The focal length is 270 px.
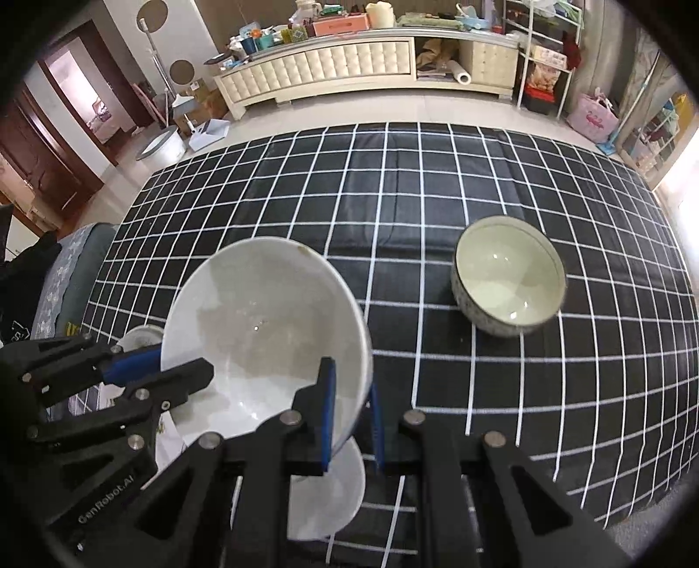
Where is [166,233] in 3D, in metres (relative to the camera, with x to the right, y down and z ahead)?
(-0.288, -0.099, 0.341)

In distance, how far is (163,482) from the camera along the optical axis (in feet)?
0.15

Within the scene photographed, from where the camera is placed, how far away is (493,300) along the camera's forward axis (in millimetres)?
216

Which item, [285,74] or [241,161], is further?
[285,74]

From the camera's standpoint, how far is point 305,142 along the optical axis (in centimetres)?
36.0

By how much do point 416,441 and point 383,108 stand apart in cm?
137.7

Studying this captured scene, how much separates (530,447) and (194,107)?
1879mm

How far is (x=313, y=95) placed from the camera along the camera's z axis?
3.819 feet

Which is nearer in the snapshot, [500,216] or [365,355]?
[365,355]

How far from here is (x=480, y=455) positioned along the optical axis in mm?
62

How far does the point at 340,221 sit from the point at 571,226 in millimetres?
284

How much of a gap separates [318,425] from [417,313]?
0.558ft

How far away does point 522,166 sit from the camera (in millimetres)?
280

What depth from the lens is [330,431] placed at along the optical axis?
7.6cm

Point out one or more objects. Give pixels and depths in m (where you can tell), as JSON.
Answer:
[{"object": "grey cushion", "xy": [65, 271]}, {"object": "long cream cabinet", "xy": [333, 65], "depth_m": 0.986}]

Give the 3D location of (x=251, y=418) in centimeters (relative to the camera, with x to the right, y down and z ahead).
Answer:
(-5.4, 6.8, 13.0)

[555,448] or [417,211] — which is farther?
[417,211]

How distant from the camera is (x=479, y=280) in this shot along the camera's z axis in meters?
0.22
